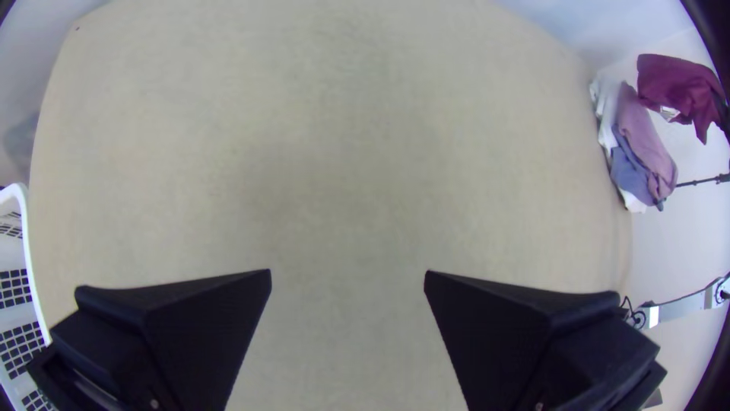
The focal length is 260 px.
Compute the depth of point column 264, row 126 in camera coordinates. around 19.1cm
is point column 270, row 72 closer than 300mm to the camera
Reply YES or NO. YES
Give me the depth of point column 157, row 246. around 16.3cm
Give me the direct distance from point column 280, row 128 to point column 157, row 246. around 13.5cm
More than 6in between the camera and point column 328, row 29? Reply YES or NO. YES
